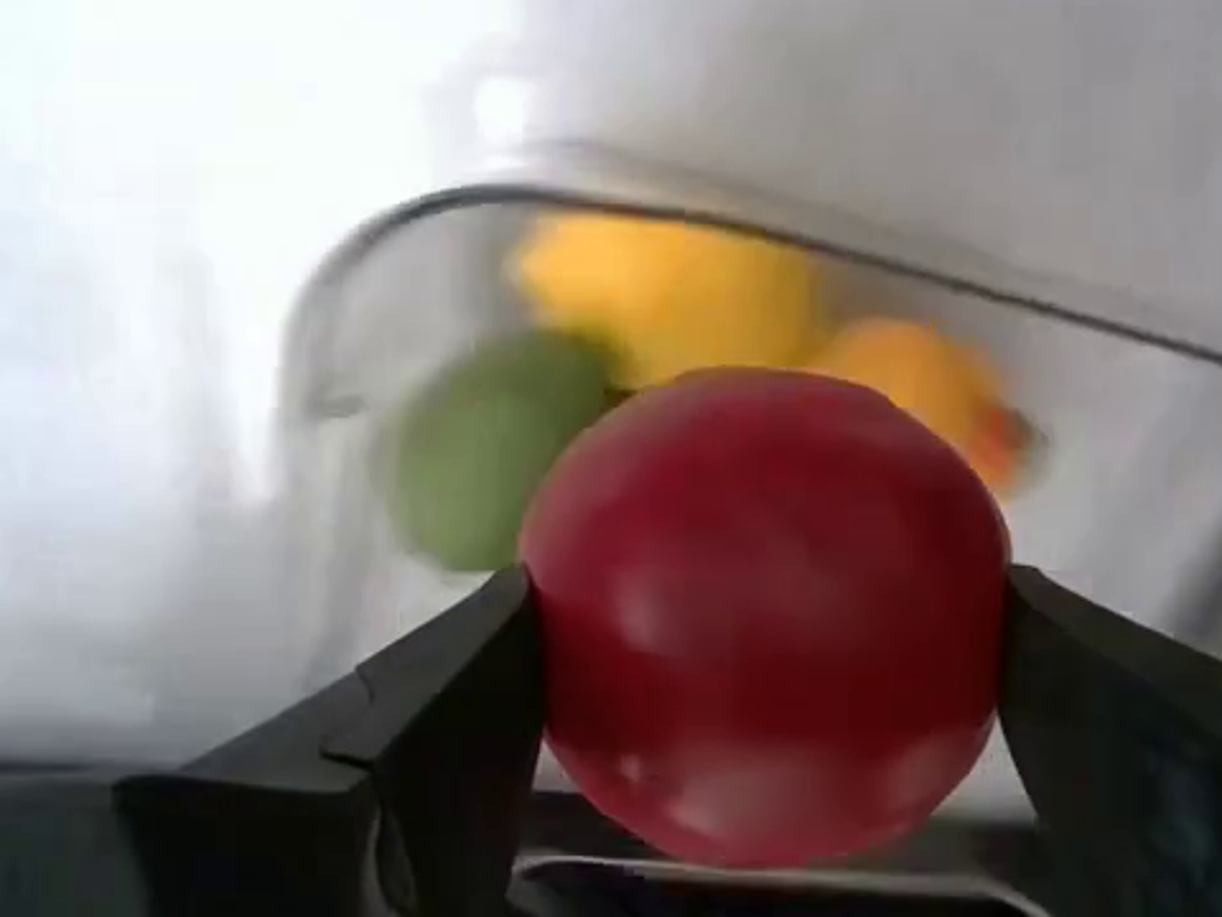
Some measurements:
Estimate the round red fruit's real width, not how big it looks in the image. Answer in cm. Tell me briefly.
Probably around 5.3 cm.
